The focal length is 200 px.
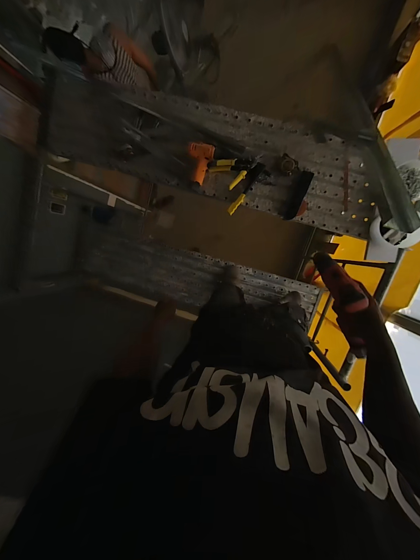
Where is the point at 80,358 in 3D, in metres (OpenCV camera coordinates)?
(-0.824, 0.495, 1.285)

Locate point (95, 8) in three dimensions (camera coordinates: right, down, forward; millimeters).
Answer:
(-874, -2069, 1545)

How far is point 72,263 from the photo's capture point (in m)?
1.55

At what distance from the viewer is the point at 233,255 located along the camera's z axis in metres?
2.60

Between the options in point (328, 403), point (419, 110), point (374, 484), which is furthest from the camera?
point (419, 110)

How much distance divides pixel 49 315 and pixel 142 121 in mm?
1434

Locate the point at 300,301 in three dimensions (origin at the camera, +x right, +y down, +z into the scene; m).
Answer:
(0.586, 0.138, 1.319)

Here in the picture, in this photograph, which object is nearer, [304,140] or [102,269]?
[304,140]

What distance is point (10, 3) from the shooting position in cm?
100.1

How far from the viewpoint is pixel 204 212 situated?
2510 mm

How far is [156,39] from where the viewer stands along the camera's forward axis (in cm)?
164.8

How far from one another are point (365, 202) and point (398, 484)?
98.5 cm

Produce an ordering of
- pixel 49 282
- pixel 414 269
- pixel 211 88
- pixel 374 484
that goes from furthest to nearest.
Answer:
pixel 211 88 > pixel 49 282 > pixel 414 269 > pixel 374 484

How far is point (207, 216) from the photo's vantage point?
8.334 feet

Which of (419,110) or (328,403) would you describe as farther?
(419,110)

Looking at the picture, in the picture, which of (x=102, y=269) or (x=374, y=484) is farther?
(x=102, y=269)

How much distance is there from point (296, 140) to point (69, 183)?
1.38 meters

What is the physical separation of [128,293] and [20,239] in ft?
2.33

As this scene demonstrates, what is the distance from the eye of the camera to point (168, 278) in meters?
1.49

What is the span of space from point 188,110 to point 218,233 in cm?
166.8

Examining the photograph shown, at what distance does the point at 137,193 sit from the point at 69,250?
0.93m

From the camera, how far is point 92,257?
5.070ft

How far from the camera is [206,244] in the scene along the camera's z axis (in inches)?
107.79
